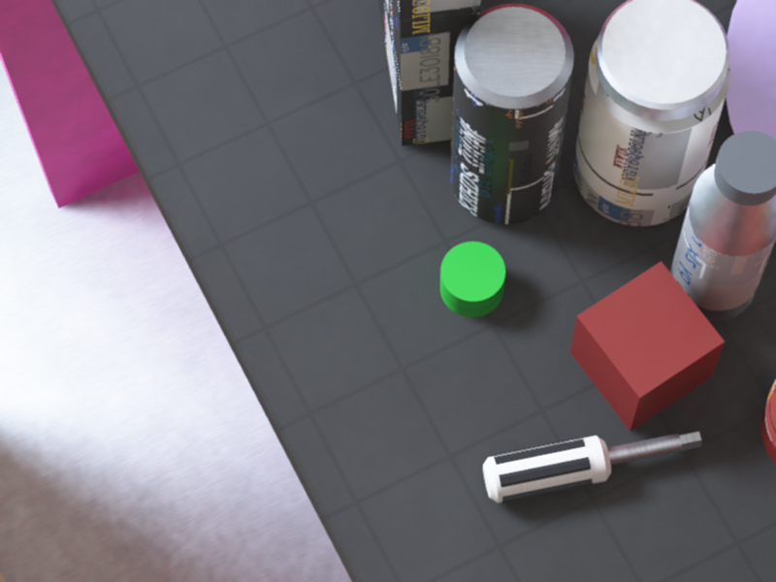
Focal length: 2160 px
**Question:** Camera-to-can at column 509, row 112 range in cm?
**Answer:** 95.7 centimeters

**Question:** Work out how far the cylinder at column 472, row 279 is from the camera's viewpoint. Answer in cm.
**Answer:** 104.1 centimeters

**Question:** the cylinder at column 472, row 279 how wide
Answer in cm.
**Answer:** 3.0 centimeters

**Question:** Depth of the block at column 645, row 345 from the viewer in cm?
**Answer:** 99.8 centimeters

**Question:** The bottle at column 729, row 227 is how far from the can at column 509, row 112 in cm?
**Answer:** 11.0 centimeters

